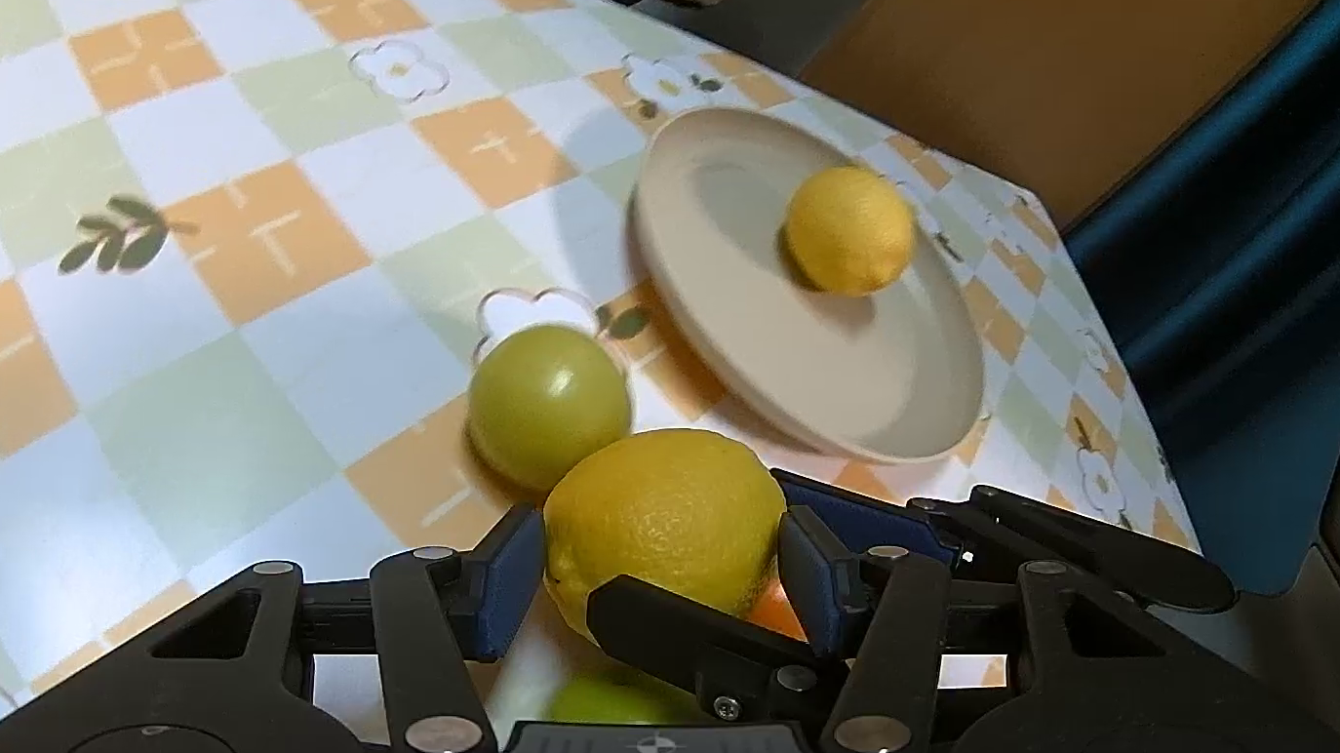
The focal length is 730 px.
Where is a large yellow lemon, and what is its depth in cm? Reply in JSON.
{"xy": [666, 519], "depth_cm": 15.1}
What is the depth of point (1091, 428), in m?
0.43
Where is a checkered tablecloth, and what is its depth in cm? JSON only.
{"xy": [188, 236], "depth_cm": 19.9}
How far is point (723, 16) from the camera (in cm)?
125.2
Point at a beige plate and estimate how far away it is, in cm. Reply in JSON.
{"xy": [871, 402], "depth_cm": 31.9}
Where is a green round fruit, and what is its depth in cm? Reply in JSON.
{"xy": [546, 407], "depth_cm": 19.0}
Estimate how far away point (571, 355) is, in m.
0.20
